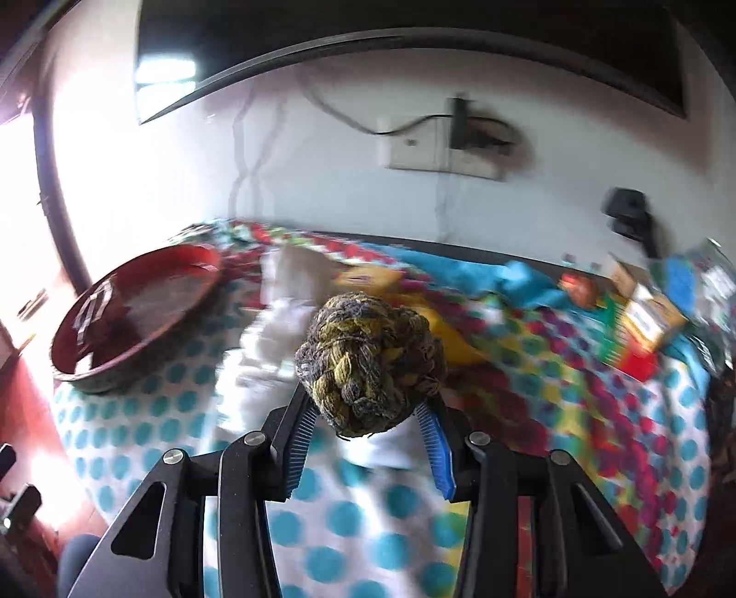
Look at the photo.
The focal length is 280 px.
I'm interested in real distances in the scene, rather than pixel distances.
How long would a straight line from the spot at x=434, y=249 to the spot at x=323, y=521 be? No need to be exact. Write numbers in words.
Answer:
Thirty-nine centimetres.
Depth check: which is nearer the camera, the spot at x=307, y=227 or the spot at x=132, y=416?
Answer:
The spot at x=132, y=416.
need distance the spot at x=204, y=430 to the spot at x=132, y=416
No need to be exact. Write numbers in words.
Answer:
Nine centimetres.
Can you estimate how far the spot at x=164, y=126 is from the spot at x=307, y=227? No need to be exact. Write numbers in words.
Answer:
Forty-eight centimetres.
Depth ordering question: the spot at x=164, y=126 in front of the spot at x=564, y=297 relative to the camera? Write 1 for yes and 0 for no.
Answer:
0
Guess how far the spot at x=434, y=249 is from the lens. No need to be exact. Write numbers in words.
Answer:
Forty-three centimetres.
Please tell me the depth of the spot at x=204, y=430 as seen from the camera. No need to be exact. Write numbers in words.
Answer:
Nineteen centimetres.
